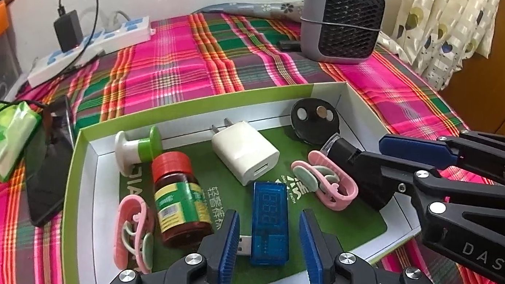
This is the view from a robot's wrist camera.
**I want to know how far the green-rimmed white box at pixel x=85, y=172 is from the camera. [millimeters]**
About 131 millimeters from the camera.

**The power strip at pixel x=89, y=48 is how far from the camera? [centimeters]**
The power strip at pixel x=89, y=48 sits about 24.4 centimeters away.

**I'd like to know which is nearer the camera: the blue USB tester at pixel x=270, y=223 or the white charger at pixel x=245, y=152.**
Should be the blue USB tester.

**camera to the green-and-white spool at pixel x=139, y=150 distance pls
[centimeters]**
I'd estimate 13.8 centimeters.

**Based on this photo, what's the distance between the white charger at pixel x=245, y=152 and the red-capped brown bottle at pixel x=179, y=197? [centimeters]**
Close to 5.6 centimeters.

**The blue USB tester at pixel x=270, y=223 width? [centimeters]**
About 2.2 centimeters, judging by the image.

